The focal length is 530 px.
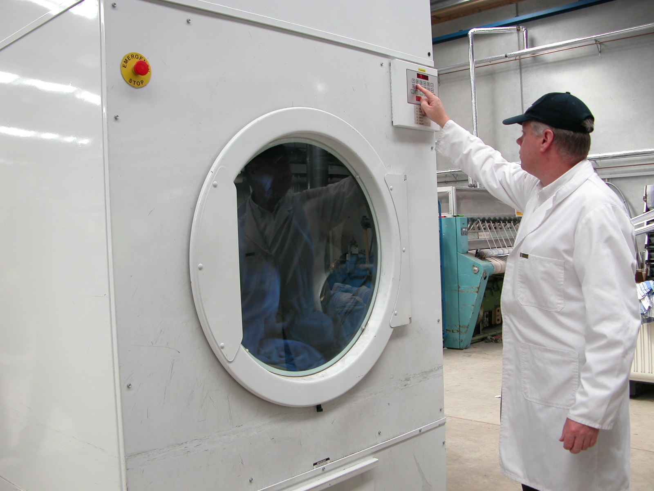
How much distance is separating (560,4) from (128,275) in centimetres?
652

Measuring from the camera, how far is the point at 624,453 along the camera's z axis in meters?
1.41

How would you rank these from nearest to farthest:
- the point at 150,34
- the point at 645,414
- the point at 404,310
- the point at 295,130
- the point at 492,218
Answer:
1. the point at 150,34
2. the point at 295,130
3. the point at 404,310
4. the point at 645,414
5. the point at 492,218

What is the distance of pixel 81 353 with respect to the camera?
3.72 feet

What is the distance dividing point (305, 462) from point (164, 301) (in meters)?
0.58

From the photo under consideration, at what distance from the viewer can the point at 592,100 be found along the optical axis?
5.84 meters

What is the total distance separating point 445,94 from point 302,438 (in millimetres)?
6270

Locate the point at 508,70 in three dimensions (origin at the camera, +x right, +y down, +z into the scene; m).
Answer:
(2.18, -2.10, 6.40)

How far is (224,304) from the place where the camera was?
117cm

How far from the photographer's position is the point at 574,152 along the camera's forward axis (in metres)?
1.50

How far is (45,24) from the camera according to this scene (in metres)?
1.21

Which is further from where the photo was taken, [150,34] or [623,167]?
[623,167]

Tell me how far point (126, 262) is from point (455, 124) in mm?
1193

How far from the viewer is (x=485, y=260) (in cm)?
477

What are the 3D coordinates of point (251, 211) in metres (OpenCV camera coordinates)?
(-0.19, -0.09, 1.37)

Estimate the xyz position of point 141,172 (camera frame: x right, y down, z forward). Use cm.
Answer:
(-37, -14, 106)

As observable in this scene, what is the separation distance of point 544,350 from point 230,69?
109 cm

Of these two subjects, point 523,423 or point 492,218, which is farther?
point 492,218

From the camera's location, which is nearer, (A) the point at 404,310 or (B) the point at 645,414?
(A) the point at 404,310

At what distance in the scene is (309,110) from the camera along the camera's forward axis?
4.37ft

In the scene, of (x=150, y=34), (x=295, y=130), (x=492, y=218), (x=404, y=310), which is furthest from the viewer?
(x=492, y=218)

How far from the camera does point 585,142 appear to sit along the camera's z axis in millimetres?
1499

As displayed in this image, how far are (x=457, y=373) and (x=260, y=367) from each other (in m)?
3.18
